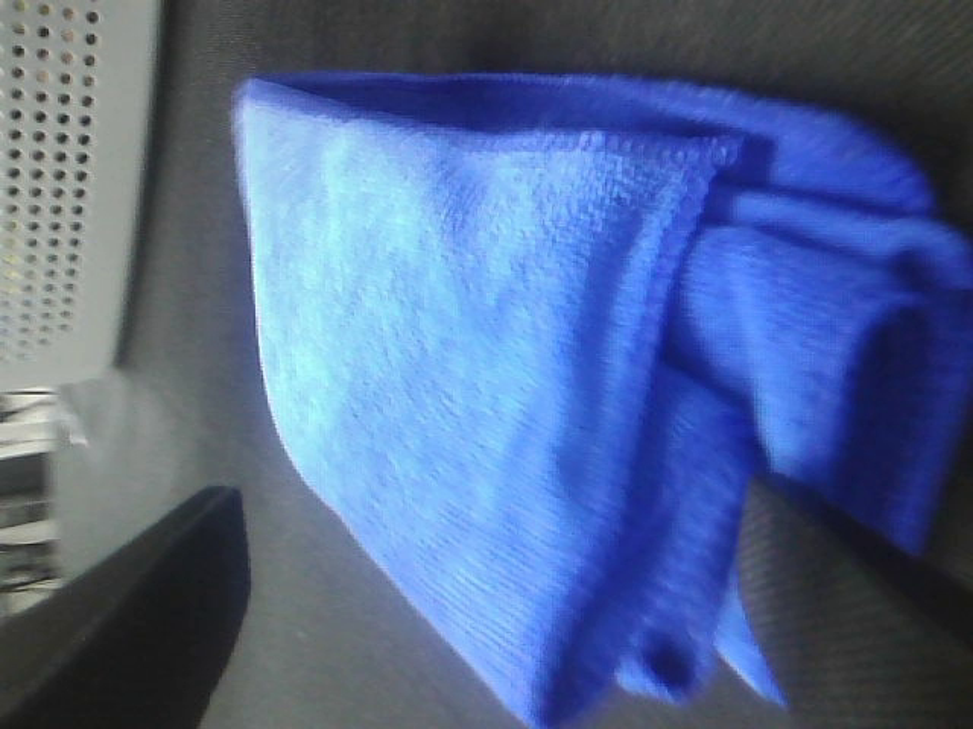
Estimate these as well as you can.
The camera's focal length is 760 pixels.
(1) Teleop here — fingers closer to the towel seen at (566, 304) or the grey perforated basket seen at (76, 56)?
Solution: towel
